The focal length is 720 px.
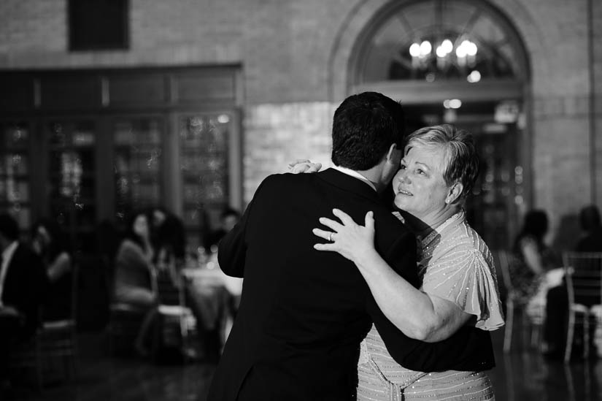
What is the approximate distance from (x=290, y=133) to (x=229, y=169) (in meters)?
0.97

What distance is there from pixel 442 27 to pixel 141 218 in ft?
14.5

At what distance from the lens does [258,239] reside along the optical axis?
190 cm

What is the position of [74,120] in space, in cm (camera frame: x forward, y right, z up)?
(963, -301, 107)

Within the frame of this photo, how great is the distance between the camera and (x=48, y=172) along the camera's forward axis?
9.66 metres

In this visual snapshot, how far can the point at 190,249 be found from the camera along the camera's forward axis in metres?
8.90

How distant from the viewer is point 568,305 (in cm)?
691

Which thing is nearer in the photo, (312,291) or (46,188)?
(312,291)

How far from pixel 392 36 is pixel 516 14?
4.99 ft

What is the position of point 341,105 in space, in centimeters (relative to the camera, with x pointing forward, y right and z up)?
(191, 11, 25)

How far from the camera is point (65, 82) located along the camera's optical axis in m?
9.65

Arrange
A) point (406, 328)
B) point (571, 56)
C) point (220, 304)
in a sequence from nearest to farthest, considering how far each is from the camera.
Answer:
point (406, 328) < point (220, 304) < point (571, 56)

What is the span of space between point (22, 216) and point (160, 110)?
234 centimetres

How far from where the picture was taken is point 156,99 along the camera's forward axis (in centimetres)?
952

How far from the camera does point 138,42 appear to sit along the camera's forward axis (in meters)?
9.42

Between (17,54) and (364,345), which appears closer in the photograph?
(364,345)

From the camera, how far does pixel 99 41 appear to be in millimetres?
9609

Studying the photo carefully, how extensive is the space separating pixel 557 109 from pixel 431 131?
7.39m

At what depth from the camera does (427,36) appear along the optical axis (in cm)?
910

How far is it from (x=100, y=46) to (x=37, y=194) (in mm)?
2137

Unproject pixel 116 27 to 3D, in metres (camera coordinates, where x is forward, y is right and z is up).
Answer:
(9.59, -2.44, 2.29)

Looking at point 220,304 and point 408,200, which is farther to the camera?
point 220,304

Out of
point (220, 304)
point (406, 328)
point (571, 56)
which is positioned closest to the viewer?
point (406, 328)
